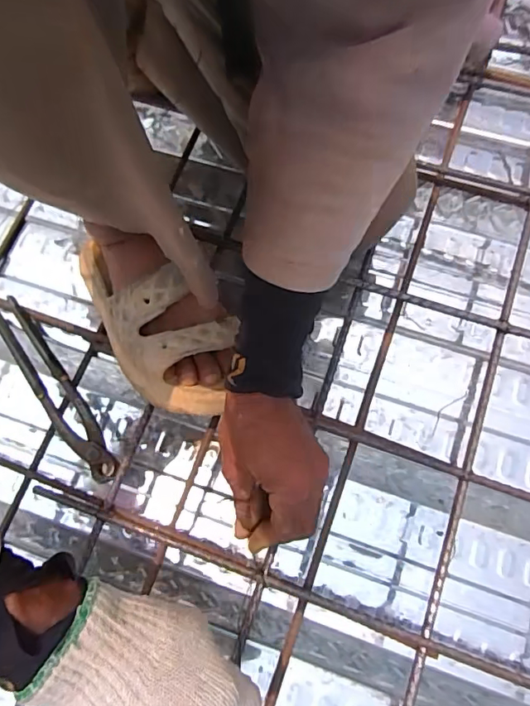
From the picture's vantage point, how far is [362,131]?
0.30 meters

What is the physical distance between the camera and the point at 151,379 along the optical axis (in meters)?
0.45

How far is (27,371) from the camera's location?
1.658ft

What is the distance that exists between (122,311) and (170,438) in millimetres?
165

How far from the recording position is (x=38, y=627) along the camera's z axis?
0.837 feet

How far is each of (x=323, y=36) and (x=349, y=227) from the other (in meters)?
0.11

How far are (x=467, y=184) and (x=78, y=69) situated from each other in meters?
0.52

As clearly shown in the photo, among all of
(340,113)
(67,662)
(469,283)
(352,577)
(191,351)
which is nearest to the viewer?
(67,662)

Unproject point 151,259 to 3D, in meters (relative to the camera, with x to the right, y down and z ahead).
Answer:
(-0.112, -0.091, 0.489)

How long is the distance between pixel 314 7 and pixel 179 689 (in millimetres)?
389

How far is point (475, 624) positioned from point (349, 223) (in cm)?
41.4

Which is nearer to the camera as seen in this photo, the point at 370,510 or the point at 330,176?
the point at 330,176

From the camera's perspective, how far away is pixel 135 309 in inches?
18.38

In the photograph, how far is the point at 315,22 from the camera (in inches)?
11.11

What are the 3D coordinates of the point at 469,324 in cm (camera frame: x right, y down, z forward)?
(24.2, -3.2, 60.3)

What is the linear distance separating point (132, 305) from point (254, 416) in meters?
0.18

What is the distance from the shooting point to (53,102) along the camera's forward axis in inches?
7.58

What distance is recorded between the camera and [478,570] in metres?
0.51

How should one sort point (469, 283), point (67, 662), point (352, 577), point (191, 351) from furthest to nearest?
point (469, 283) > point (352, 577) > point (191, 351) > point (67, 662)

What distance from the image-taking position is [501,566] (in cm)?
50.9

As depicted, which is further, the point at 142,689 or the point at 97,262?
the point at 97,262

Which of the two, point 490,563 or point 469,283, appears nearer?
point 490,563

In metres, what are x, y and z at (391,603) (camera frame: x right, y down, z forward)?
(0.129, 0.257, 0.494)
